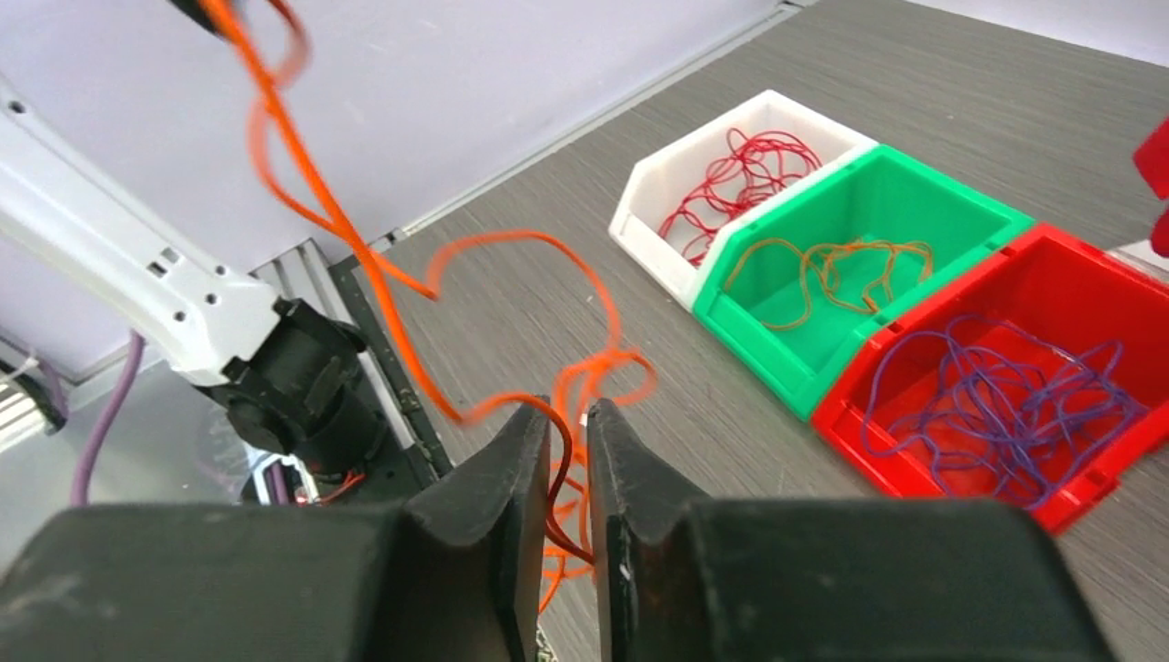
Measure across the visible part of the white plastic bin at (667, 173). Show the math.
Physical size ≈ 18.7 cm
Edge pixels: (637, 260), (807, 108)
Apparent size = sqrt((807 - 637)^2 + (260 - 108)^2) = 228 px
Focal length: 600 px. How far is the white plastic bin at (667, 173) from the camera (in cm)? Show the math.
Depth = focal length * physical size / apparent size = 600 * 18.7 / 228 = 49.2 cm
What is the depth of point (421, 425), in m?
0.48
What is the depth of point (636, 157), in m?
0.63
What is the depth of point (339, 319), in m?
0.59
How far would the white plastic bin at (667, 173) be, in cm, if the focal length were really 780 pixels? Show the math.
Depth = focal length * physical size / apparent size = 780 * 18.7 / 228 = 64.0 cm
